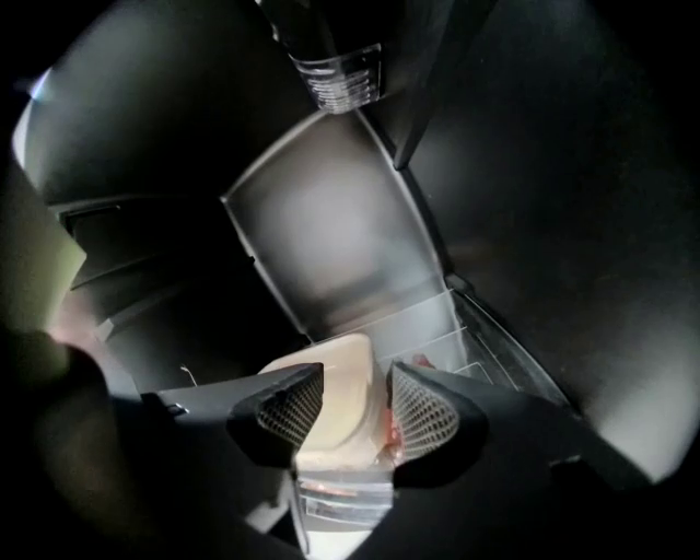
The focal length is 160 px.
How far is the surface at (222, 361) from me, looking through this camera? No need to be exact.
~19 centimeters

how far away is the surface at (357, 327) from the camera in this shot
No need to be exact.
~32 centimeters

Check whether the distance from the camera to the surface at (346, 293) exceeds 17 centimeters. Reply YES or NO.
YES

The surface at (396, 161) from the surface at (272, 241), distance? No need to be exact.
~24 centimeters

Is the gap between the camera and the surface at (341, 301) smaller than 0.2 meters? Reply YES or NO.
NO

